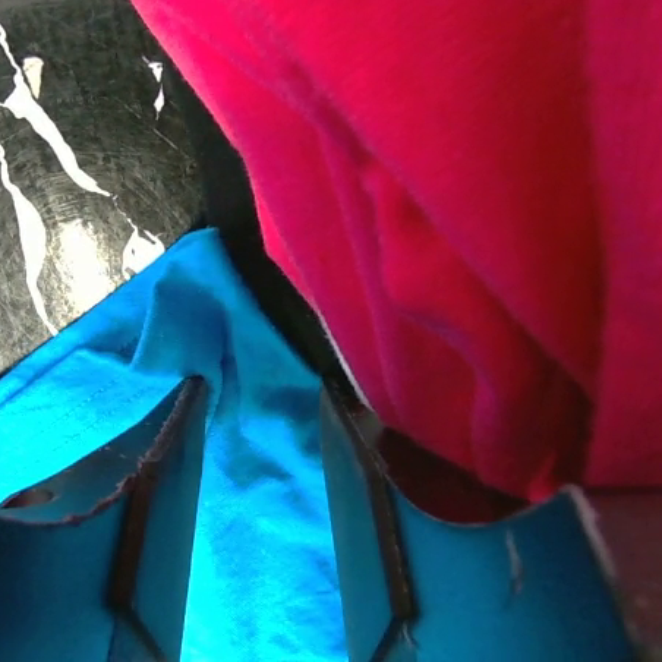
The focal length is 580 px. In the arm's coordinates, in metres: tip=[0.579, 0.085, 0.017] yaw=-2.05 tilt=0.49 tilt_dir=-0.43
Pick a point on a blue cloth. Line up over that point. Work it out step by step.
Blue cloth: at (183, 318)
Going straight down, the gripper lands at: (259, 391)
Offset right in the image ≈ -0.017 m
Offset up in the image ≈ 0.023 m
Image right, in the arm's axes = (cos(yaw), sin(yaw)) = (cos(-2.05), sin(-2.05)) = (-0.461, -0.887)
Image up, in the arm's axes = (-sin(yaw), cos(yaw)) = (0.887, -0.461)
Move = offset right · image right + offset up · image up = -0.017 · (-0.461, -0.887) + 0.023 · (0.887, -0.461) = (0.028, 0.004) m
Target = tip + move = (0.579, 0.085) + (0.028, 0.004) = (0.607, 0.089) m
Length of the move = √(0.028² + 0.004²) = 0.028 m
Lined up before moving (within 0.02 m)? 0.028 ≥ 0.02, so no
